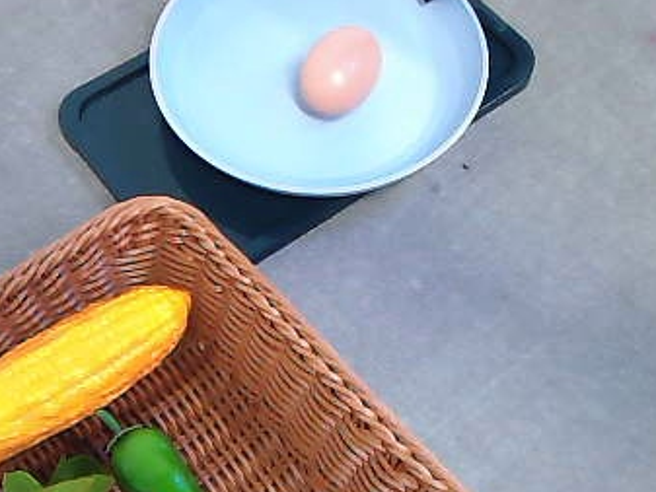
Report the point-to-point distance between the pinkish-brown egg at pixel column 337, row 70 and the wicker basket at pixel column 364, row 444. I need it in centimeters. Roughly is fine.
A string stretched from the pinkish-brown egg at pixel column 337, row 70 to the wicker basket at pixel column 364, row 444 would measure 24 centimetres.
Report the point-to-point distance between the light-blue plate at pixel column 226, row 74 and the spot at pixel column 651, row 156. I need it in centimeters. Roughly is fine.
A string stretched from the light-blue plate at pixel column 226, row 74 to the spot at pixel column 651, row 156 would measure 27 centimetres.
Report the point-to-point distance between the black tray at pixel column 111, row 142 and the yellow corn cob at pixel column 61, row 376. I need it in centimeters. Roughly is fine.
A string stretched from the black tray at pixel column 111, row 142 to the yellow corn cob at pixel column 61, row 376 would measure 19 centimetres.
